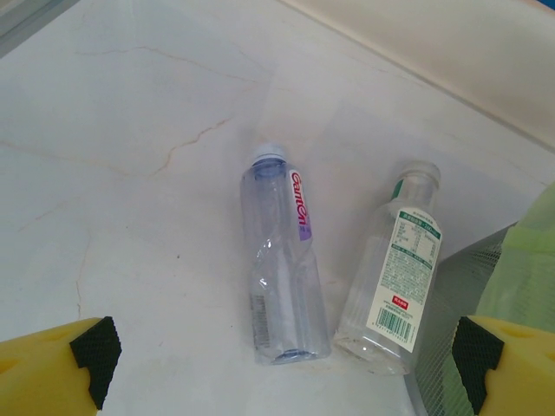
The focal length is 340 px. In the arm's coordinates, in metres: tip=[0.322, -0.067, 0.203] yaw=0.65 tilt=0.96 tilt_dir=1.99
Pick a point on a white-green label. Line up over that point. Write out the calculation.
White-green label: at (411, 257)
Where the gripper would land: (207, 364)
Gap right in the image ≈ 0.143 m
Gap up in the image ≈ 0.074 m
Image right, in the arm's axes = (cos(yaw), sin(yaw)) = (cos(0.65), sin(0.65)) = (0.796, 0.605)
Image up, in the arm's axes = (-sin(yaw), cos(yaw)) = (-0.605, 0.796)
Move = gap right × image right + gap up × image up = 0.143 × (0.796, 0.605) + 0.074 × (-0.605, 0.796) = (0.069, 0.145) m
Target = tip + move = (0.322, -0.067) + (0.069, 0.145) = (0.391, 0.078) m
Distance to move = √(0.069² + 0.145²) = 0.161 m
Lined up already (within 0.02 m)? 0.161 ≥ 0.02, so no
